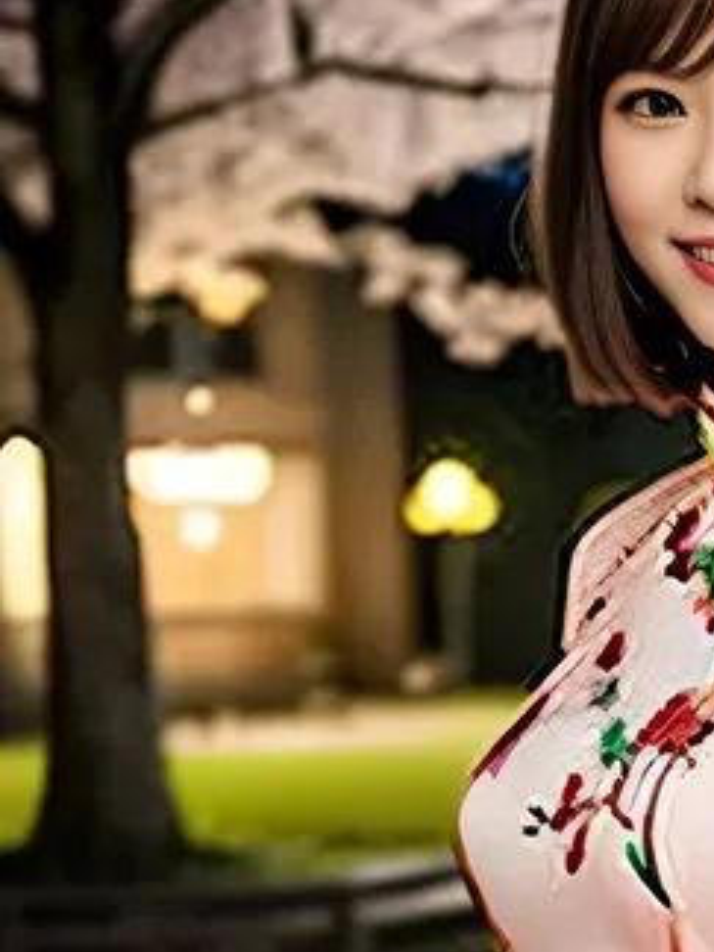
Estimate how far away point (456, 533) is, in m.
3.648
